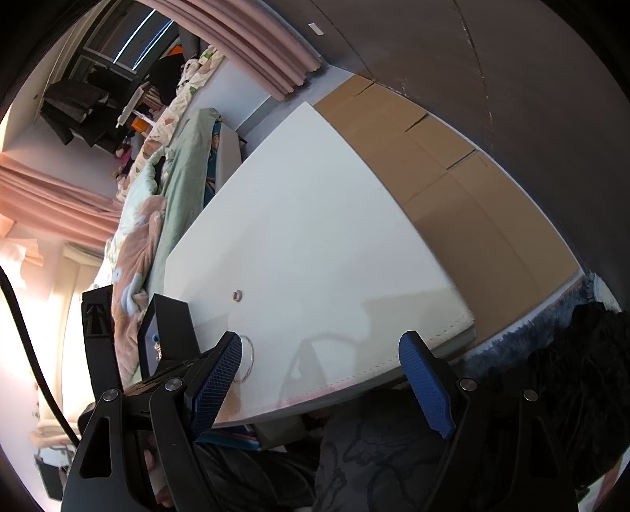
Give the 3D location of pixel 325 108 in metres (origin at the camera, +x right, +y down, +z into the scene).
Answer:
(0.033, -0.846, 1.059)

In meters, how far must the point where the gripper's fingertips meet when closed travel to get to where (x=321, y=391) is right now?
0.054

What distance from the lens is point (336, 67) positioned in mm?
1180

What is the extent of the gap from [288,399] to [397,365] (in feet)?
0.301

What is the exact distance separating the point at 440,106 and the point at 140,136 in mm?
2455

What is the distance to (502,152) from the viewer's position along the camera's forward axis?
429mm

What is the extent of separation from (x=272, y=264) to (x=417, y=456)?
0.749ft

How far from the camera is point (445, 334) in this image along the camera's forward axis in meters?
0.117

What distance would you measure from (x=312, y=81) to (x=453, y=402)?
5.923 ft

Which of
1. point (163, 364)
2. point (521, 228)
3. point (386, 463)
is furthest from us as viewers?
point (521, 228)

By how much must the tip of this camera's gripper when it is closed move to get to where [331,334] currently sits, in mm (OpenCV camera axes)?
(8, 8, 37)

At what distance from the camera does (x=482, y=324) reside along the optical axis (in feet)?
1.453

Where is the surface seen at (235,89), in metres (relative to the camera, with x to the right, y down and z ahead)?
(-0.576, -1.251, 1.257)

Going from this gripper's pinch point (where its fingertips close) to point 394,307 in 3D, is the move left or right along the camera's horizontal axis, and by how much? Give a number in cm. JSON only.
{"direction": "right", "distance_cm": 4.5}

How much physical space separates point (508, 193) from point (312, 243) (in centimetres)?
58.6

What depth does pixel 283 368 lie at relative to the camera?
0.604 ft

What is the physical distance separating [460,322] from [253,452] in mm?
471

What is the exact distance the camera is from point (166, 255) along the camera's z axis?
20.28 inches

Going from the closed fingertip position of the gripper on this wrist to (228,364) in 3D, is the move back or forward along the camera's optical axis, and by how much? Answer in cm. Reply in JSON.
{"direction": "back", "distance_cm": 3.7}

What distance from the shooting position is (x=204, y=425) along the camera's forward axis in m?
0.063

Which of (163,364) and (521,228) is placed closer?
(163,364)

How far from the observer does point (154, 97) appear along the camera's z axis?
4.706 ft

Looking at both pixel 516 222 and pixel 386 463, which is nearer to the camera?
pixel 386 463

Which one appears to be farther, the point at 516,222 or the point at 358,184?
the point at 516,222

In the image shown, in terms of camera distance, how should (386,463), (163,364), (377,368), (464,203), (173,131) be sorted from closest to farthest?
(377,368)
(386,463)
(163,364)
(464,203)
(173,131)

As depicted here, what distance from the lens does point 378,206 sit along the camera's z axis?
0.562ft

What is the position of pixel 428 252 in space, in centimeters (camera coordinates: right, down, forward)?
(6.8, -1.1, 13.8)
